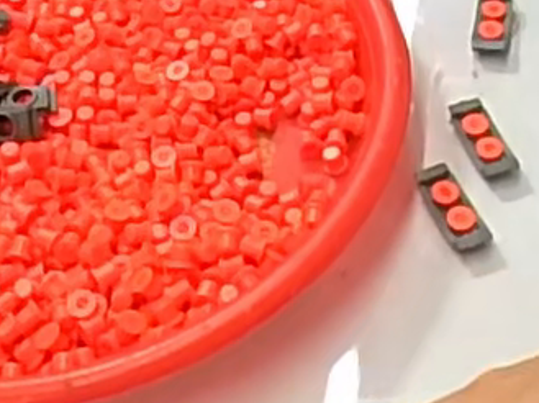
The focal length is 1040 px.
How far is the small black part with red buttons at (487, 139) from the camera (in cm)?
37.7
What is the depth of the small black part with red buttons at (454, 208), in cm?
35.8
